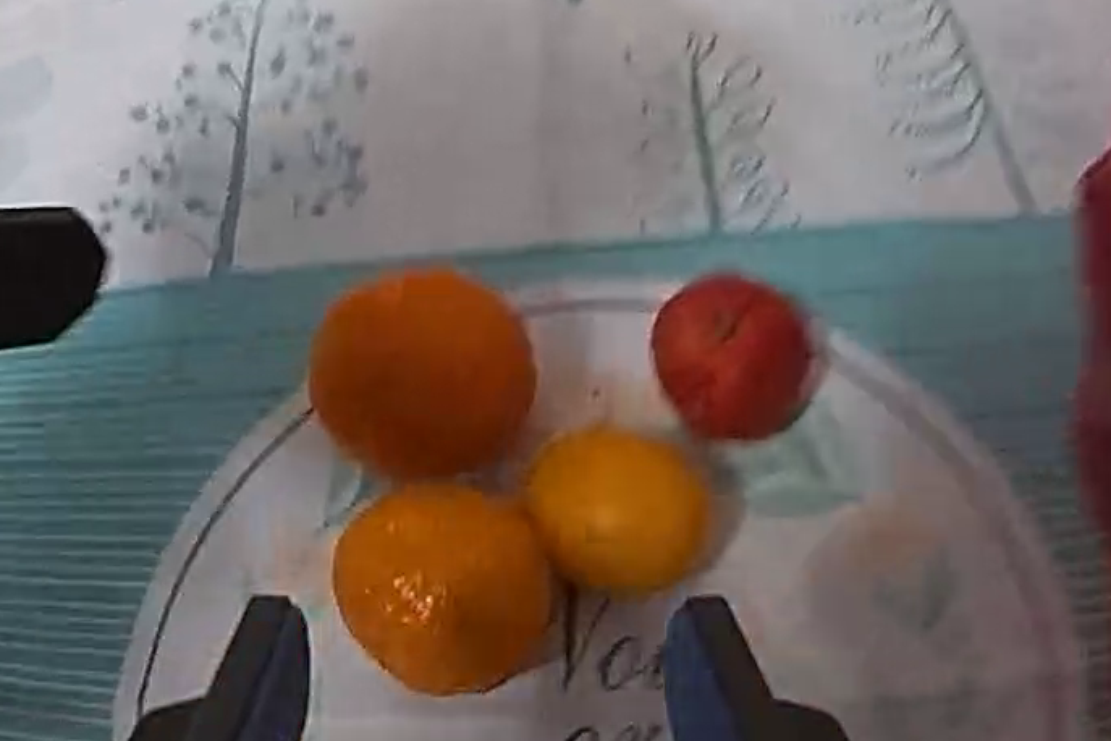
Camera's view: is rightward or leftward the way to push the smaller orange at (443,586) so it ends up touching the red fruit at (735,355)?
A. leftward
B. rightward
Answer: B
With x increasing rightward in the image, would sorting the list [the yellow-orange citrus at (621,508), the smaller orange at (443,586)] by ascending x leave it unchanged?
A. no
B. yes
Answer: A
